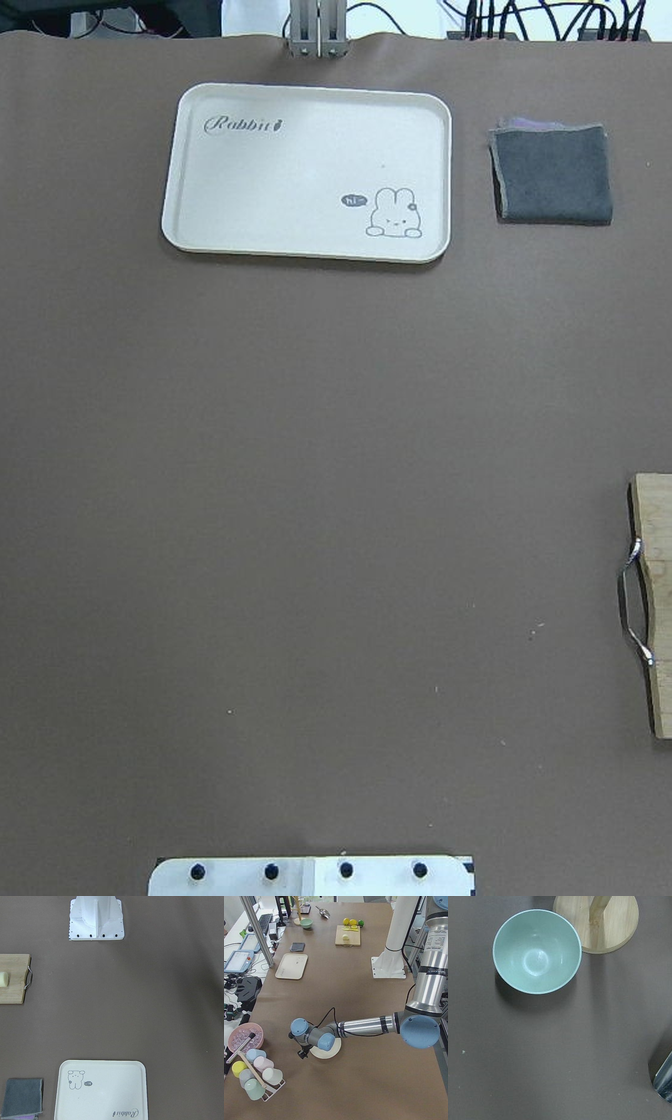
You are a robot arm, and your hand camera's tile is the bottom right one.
Operator: In the real world, how wide is the bowl located at (536, 951)? A rough figure will do. Tell me briefly.
Robot: I'd estimate 5 in.
Operator: Find the distance between the bowl located at (536, 951) and the camera. A rough figure will do. Tell me briefly.
Robot: That's 18 in.
